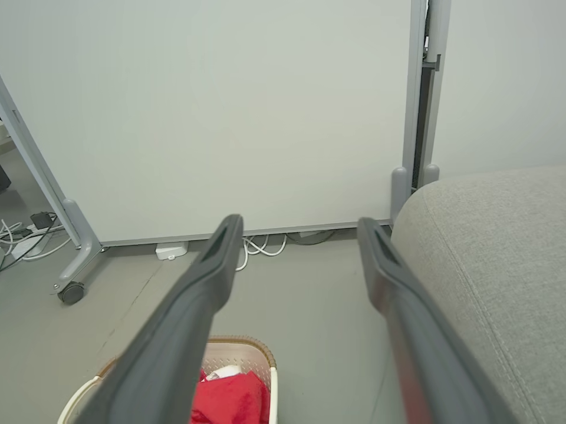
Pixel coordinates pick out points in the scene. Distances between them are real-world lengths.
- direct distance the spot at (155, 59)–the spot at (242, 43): 19.5 centimetres.
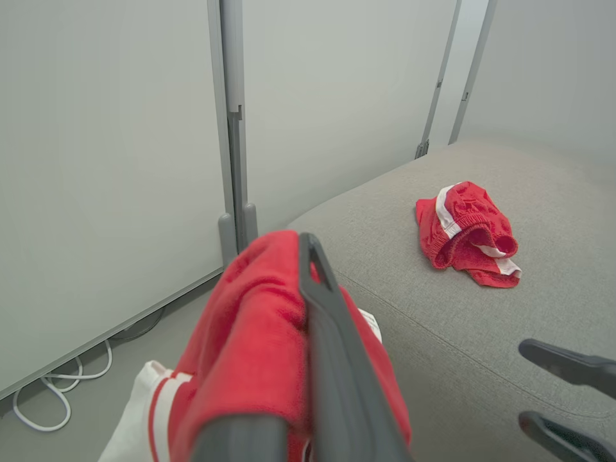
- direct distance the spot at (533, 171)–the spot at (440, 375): 65.7 centimetres.
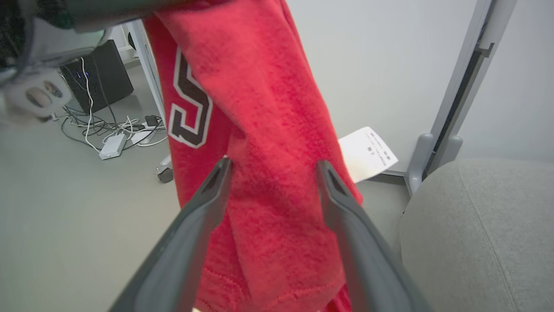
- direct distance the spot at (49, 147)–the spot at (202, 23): 170.1 centimetres.
